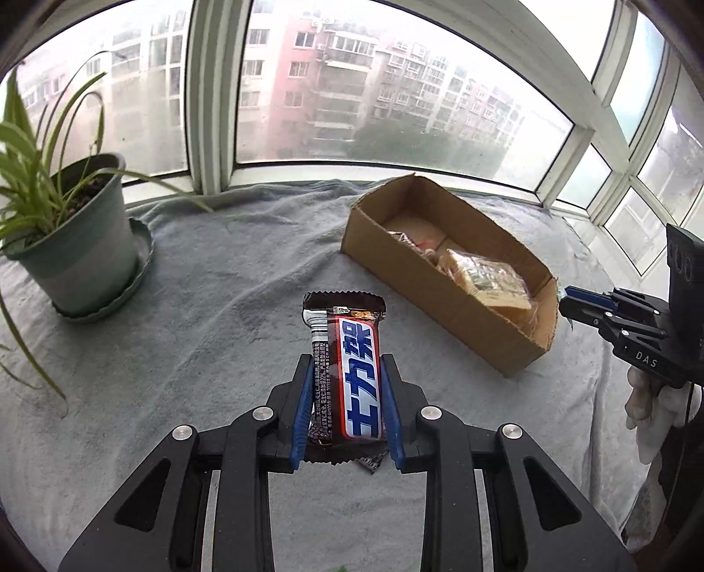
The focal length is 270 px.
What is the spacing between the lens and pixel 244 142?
0.318 m

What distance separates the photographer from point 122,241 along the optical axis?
186 millimetres

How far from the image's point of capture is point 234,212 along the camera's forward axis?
0.309m

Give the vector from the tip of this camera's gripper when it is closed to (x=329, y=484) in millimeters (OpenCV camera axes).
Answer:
(-12, 103, 29)

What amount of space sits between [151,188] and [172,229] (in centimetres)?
9.1

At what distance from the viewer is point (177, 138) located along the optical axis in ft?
0.877

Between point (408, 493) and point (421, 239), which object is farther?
point (421, 239)

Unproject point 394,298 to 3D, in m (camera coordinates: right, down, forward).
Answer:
(0.049, 0.006, 0.280)

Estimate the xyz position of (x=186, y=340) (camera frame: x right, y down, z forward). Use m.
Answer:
(-0.136, 0.041, 0.199)

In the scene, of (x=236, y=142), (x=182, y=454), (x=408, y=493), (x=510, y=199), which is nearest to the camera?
(x=182, y=454)

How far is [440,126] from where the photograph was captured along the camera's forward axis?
0.401m

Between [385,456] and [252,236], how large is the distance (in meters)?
0.260

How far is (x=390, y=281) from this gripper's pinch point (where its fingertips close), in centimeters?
16.7

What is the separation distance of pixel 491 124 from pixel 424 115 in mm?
177

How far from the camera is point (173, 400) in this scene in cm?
16.5

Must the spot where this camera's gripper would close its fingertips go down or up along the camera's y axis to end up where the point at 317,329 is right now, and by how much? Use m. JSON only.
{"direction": "up", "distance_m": 0.019}

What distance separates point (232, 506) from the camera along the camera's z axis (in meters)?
0.041

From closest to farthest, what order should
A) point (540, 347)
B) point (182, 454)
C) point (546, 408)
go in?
point (182, 454), point (540, 347), point (546, 408)

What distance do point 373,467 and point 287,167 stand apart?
1.271 feet

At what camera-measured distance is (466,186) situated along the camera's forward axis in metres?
0.503

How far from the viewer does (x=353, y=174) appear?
1.320 ft

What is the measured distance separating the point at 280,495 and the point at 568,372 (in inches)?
14.91

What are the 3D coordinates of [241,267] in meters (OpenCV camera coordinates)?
(-0.107, -0.026, 0.261)

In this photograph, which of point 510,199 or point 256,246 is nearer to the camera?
point 256,246

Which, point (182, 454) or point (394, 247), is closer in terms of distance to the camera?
point (182, 454)

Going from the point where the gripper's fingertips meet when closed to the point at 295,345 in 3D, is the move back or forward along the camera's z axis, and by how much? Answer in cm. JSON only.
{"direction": "forward", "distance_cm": 9.3}

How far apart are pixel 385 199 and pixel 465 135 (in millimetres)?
284
